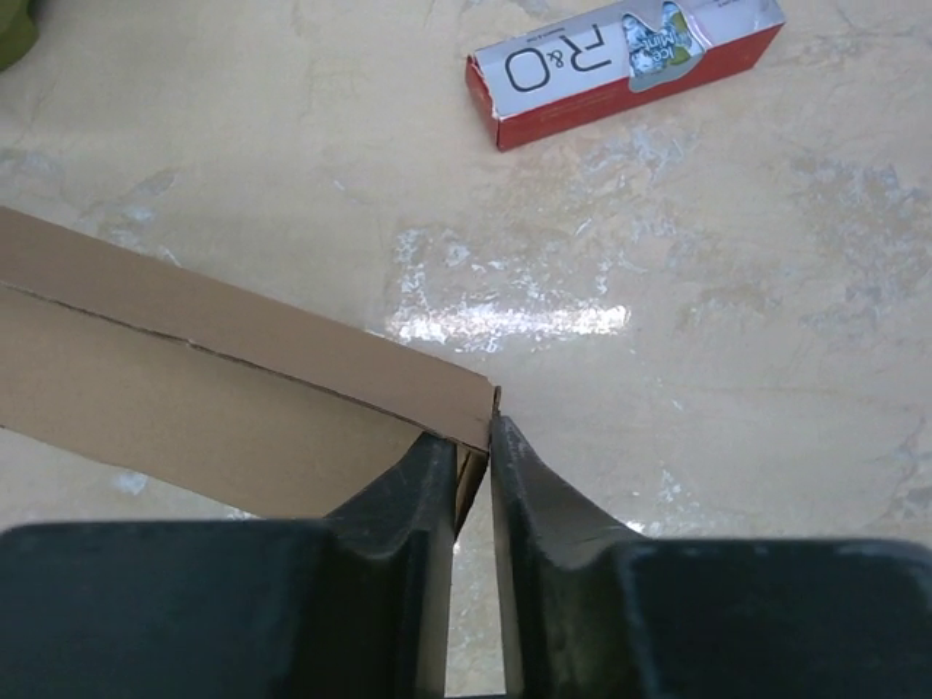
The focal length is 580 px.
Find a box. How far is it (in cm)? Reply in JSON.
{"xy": [150, 367], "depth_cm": 17.4}
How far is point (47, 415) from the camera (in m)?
0.178
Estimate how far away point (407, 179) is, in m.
0.370
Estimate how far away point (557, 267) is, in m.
0.369
